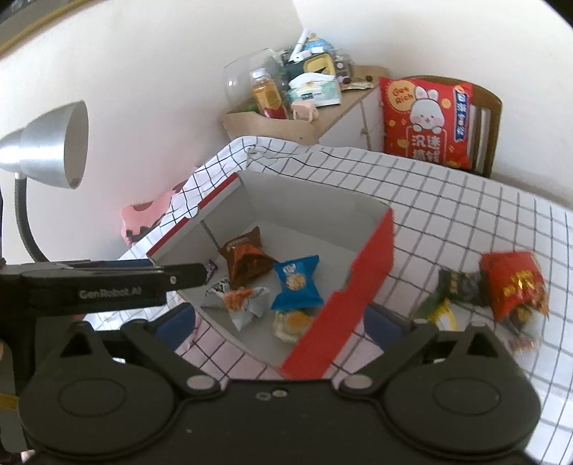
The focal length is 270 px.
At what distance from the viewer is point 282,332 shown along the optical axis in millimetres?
300

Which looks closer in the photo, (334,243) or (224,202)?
(334,243)

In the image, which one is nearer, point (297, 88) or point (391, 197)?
point (391, 197)

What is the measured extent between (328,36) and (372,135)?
0.508 meters

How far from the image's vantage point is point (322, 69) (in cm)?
80.8

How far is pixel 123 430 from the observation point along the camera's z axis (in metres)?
0.035

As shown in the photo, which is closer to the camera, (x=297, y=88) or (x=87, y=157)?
(x=87, y=157)

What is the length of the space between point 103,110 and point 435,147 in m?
1.058

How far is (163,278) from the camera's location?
0.147m

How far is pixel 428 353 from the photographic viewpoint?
7.3 cm

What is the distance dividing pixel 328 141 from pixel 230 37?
0.512m

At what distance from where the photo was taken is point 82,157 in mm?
336

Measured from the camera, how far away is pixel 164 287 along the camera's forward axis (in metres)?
0.147

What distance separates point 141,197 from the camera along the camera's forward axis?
67.2 cm

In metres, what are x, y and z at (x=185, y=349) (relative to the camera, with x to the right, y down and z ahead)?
(-0.143, 0.157, 0.356)

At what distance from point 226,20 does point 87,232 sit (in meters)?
0.792

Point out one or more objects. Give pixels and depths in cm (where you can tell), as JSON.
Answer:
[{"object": "crinkled red foil snack packet", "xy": [512, 286]}, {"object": "red-edged white cardboard box", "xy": [358, 283], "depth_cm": 26.5}]

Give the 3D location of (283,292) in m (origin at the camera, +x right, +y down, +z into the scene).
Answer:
(0.001, 0.063, 0.342)
